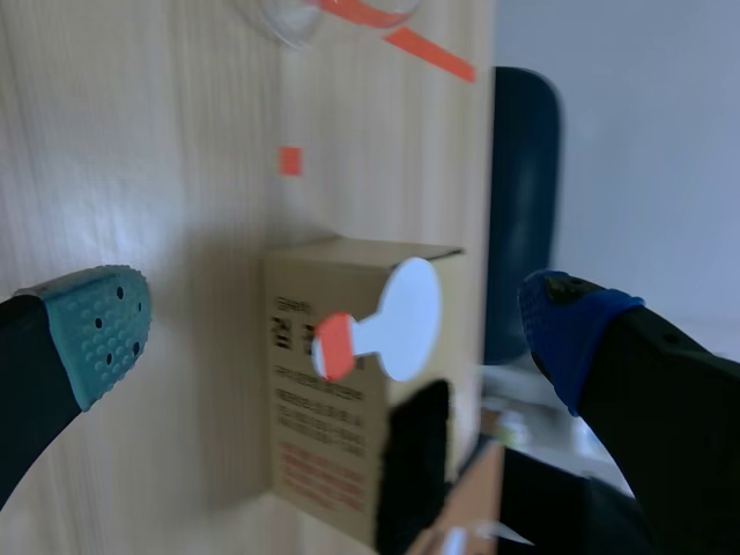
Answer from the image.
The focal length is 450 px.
Operator: what is distance between the point at (712, 121) and the point at (167, 245)
Measure in cm.
Robot: 154.0
Operator: distance from camera to the point at (131, 429) (cm)?
Robot: 23.9
Operator: Please tell me whether the point at (507, 427) or the point at (365, 450) is farther from the camera.
Robot: point at (507, 427)
Operator: the point at (185, 165) vs the point at (712, 121), which is further away
Robot: point at (712, 121)
Operator: how far away is the point at (167, 245) from the camera in this shot
Measure in cm.
Robot: 24.2
Operator: Estimate the distance between the camera and the point at (164, 473). Measure in cm.
Robot: 26.0
